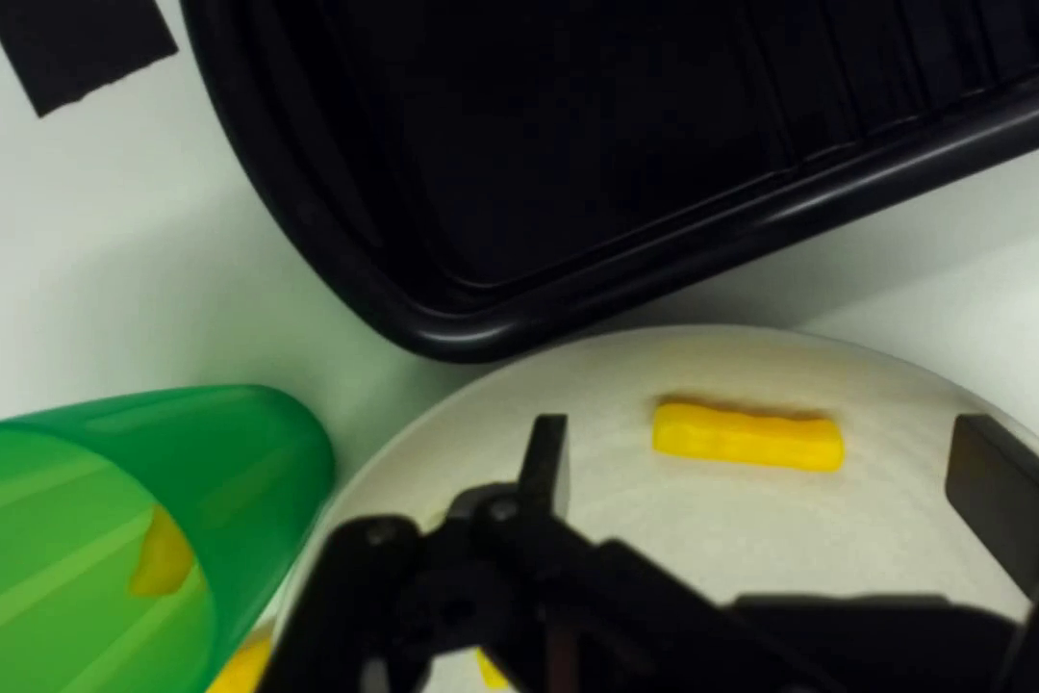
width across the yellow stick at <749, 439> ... 0.5 inches
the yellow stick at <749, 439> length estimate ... 2.1 inches
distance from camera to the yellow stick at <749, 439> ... 7.8 inches
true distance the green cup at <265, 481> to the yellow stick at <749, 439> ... 5.0 inches
